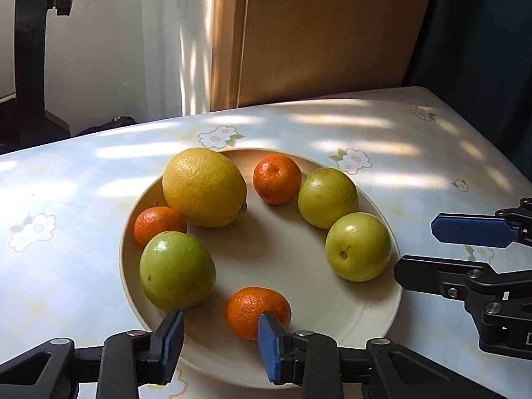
1. Would the large yellow citrus go between two walls 10 cm apart?
yes
2. Which is closer: the large yellow citrus, the tangerine near (244, 307)?
the tangerine
3. Report the depth value at the plate. (in centimetres)
25.6 cm
